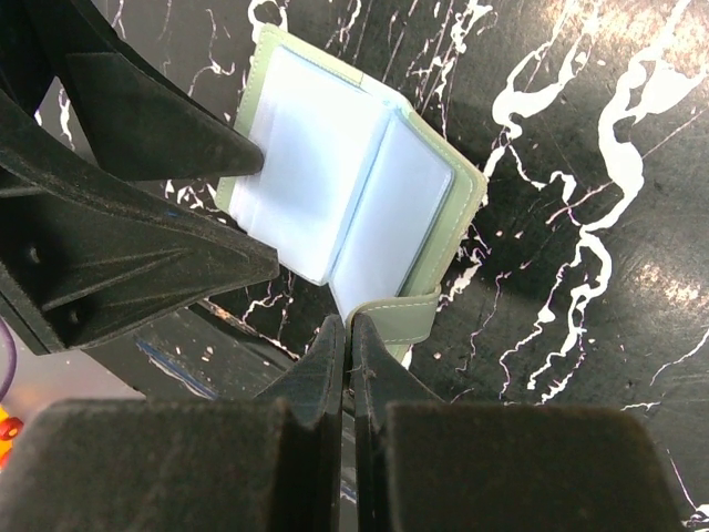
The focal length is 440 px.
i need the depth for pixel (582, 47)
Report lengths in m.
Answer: around 0.158 m
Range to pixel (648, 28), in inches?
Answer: around 5.8 in
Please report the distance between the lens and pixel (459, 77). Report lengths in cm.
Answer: around 18.1 cm
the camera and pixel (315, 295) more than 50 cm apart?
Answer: no
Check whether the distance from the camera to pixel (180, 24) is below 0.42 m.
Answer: yes
